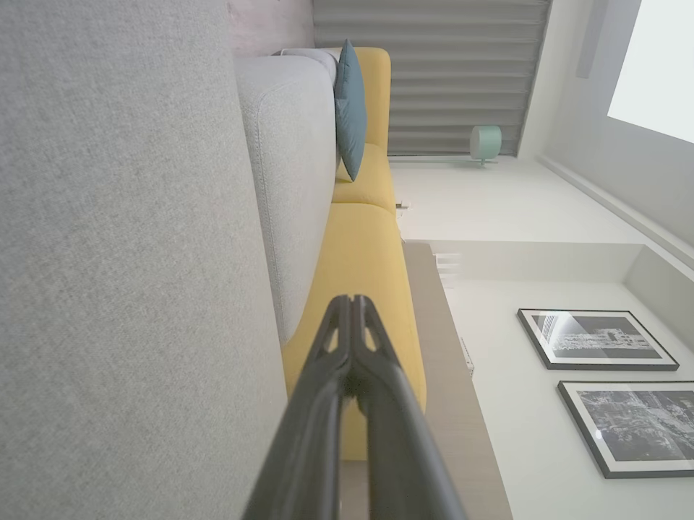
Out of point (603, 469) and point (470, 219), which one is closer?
point (603, 469)

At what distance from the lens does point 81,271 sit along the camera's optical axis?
15.6 cm

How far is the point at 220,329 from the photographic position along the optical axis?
0.964 feet

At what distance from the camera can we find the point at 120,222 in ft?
0.591

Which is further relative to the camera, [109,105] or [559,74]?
[559,74]

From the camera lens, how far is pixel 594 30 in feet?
9.647

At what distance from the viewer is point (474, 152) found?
10.879 feet

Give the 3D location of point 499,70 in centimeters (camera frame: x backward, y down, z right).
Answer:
(-336.5, -179.6, 143.8)

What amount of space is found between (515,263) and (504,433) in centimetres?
114.1

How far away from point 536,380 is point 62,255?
175.9 centimetres

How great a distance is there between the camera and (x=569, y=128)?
10.737 feet

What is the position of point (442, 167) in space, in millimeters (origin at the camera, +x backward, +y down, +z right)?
(-3353, -865, 892)

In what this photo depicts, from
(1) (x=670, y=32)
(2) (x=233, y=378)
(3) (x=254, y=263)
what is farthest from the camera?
(1) (x=670, y=32)

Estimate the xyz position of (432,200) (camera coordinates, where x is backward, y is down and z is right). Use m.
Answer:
(-2.653, -0.443, 0.638)

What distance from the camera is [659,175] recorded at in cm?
223.1

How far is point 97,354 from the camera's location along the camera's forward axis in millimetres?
165

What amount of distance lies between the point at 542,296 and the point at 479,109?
2.265 metres

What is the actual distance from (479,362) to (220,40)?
163.3cm

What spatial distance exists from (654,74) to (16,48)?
126.11 inches

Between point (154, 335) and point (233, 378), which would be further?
point (233, 378)

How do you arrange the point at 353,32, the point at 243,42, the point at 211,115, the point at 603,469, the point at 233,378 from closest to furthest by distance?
the point at 211,115 < the point at 233,378 < the point at 603,469 < the point at 243,42 < the point at 353,32

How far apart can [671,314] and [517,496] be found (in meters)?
1.438

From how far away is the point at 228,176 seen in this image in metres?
0.322
